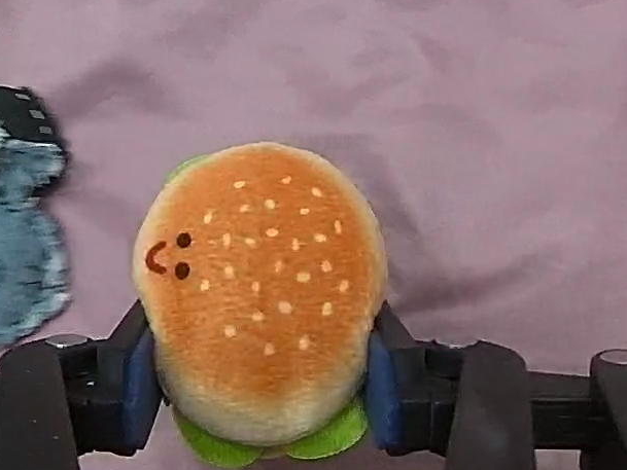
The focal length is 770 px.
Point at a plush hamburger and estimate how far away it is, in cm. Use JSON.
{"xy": [263, 278], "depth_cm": 11.5}
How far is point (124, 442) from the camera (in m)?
0.096
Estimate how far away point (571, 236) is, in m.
0.181
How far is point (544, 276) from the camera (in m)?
0.179
